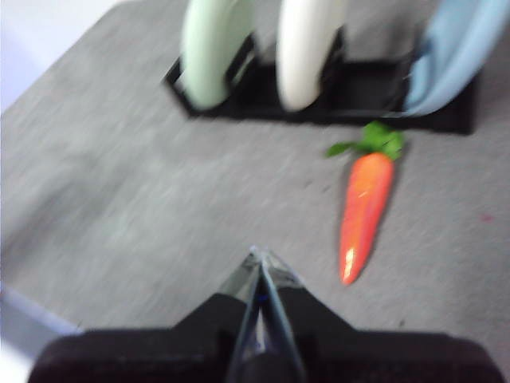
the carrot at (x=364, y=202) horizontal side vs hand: right
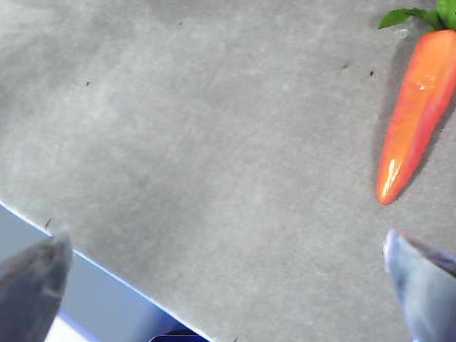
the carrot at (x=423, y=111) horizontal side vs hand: right
